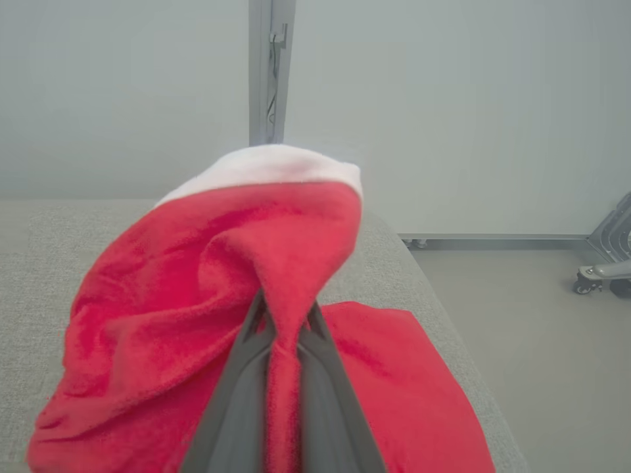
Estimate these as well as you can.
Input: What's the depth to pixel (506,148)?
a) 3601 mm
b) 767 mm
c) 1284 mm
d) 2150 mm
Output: b
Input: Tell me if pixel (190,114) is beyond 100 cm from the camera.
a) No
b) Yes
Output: a
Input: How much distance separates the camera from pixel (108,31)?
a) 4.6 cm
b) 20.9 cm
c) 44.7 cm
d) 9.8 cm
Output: c
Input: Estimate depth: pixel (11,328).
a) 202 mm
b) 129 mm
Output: a
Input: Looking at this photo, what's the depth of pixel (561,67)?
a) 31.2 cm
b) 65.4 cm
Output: b
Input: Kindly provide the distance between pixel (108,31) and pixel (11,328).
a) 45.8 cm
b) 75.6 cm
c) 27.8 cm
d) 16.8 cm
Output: a
